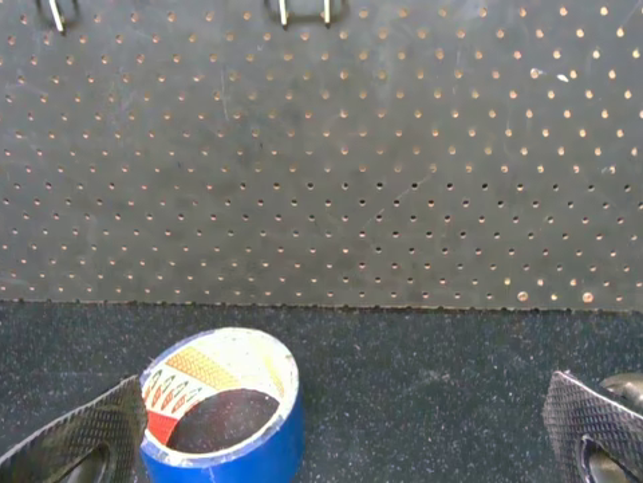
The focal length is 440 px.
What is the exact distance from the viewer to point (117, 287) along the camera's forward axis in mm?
390

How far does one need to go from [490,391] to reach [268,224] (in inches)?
7.95

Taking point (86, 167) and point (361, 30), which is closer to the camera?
point (361, 30)

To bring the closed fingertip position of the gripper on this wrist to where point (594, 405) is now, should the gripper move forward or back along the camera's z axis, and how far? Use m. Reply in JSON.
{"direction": "back", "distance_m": 0.021}

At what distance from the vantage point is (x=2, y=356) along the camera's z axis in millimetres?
345

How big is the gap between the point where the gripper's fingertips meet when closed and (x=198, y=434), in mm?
206

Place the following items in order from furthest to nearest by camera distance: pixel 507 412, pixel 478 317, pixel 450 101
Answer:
pixel 478 317 > pixel 450 101 > pixel 507 412

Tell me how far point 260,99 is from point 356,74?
7.1cm

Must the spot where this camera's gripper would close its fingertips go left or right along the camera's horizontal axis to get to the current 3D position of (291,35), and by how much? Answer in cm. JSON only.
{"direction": "left", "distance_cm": 2.6}

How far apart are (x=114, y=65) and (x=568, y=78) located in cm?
31.5

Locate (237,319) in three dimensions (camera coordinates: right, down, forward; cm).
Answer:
(-6.9, 6.5, 36.7)

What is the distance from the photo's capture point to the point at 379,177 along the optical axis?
0.32 metres

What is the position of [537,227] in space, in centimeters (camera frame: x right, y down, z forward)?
(16.4, -1.1, 32.2)

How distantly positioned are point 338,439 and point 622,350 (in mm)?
219

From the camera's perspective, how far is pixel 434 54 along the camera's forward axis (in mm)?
288

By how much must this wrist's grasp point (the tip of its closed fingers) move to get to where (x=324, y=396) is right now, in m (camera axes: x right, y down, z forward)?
(-0.003, 0.071, 0.191)

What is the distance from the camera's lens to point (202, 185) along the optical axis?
0.35 meters

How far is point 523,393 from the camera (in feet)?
0.92

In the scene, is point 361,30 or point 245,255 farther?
point 245,255

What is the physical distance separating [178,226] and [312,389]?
6.69 inches

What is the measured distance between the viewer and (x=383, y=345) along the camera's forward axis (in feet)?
1.08

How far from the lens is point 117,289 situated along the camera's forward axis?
15.36 inches

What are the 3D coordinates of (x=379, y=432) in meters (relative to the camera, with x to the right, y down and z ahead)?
(0.036, 0.116, 0.263)

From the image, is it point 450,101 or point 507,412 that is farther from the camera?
point 450,101

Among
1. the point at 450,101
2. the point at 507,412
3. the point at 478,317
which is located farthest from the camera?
the point at 478,317

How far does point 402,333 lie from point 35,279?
32.0 centimetres

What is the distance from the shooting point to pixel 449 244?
1.099 feet
